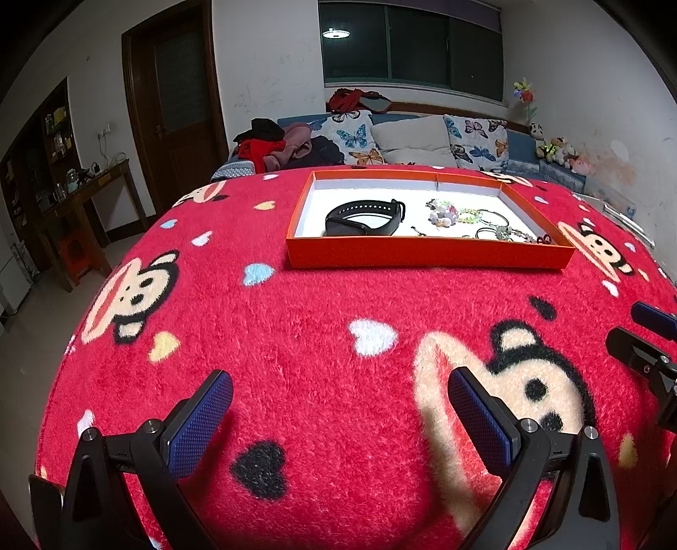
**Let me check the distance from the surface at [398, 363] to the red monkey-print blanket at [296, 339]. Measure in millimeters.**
The direct distance between the surface at [398, 363] and the red monkey-print blanket at [296, 339] works out to 68 mm.

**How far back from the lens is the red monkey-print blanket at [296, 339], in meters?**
Measured from the camera, the red monkey-print blanket at [296, 339] is 0.171 m away.

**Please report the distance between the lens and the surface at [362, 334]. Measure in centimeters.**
The z-distance from the camera to the surface at [362, 334] is 17.0 cm.

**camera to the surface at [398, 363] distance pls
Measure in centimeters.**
Looking through the camera, the surface at [398, 363] is about 15.2 cm away.

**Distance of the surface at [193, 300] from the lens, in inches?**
The surface at [193, 300] has a depth from the camera of 8.1 in.

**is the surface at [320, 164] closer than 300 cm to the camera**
yes

